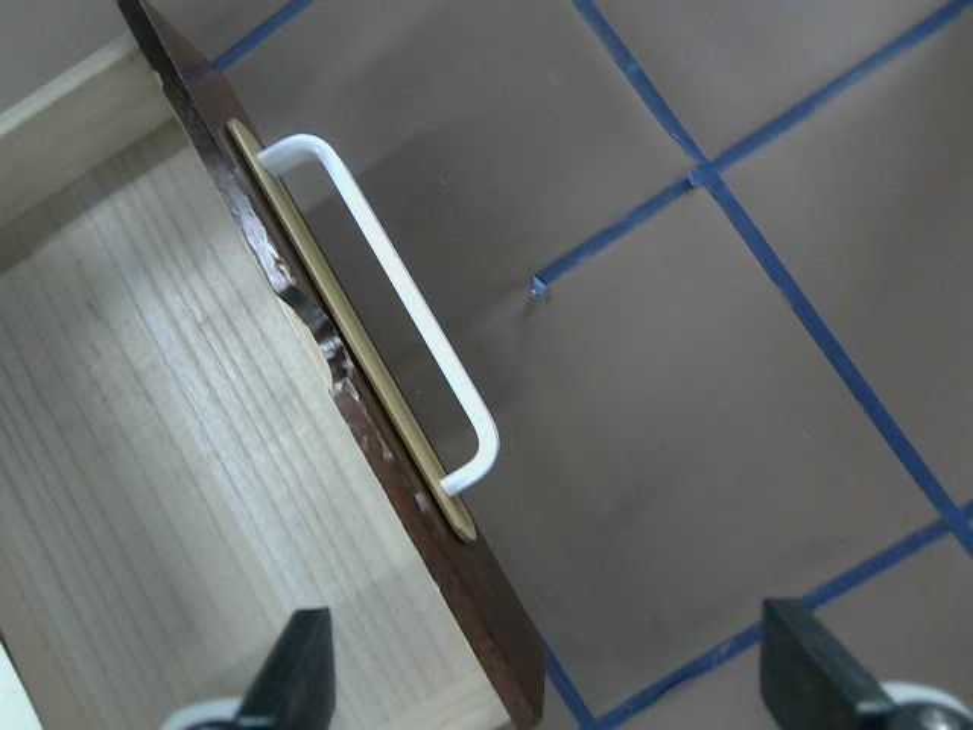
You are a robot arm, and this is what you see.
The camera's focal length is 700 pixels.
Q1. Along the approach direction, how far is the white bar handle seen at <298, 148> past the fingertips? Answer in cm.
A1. Approx. 15.4 cm

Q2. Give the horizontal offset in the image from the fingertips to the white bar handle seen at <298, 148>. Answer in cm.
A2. 9.4 cm left

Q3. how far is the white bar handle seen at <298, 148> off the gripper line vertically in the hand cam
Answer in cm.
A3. 13.8 cm up

